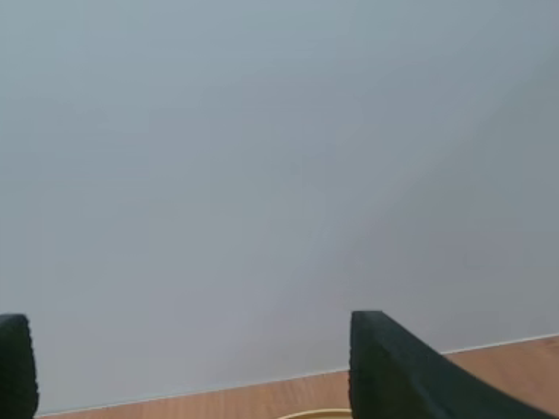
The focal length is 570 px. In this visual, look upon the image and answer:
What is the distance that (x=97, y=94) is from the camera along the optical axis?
1.116 ft

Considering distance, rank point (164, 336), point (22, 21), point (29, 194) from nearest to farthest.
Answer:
point (22, 21), point (29, 194), point (164, 336)

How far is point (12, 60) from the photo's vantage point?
32.5 centimetres

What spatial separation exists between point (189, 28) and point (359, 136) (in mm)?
127

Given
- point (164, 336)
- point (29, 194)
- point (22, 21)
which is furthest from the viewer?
point (164, 336)

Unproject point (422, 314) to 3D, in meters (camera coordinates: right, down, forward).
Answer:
(0.109, 0.080, 0.442)

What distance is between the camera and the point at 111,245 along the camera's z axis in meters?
0.392

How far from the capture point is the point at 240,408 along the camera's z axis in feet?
1.447

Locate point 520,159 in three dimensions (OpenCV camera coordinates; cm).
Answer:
(16.1, -3.4, 38.6)

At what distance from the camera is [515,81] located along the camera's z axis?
360 mm

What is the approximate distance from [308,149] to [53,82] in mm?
164

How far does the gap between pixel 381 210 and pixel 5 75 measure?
10.13 inches

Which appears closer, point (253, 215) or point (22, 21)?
point (22, 21)

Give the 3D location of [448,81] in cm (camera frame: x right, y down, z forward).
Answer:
(10.5, -8.0, 35.7)

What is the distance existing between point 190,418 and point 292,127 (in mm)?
240

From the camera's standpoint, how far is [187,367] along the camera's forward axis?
0.450 meters

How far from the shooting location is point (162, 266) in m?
0.404

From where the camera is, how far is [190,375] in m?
0.454

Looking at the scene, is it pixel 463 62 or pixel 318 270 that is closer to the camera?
pixel 463 62

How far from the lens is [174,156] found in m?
0.365

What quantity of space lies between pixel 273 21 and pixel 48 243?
214 mm

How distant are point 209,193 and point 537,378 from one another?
0.900 ft
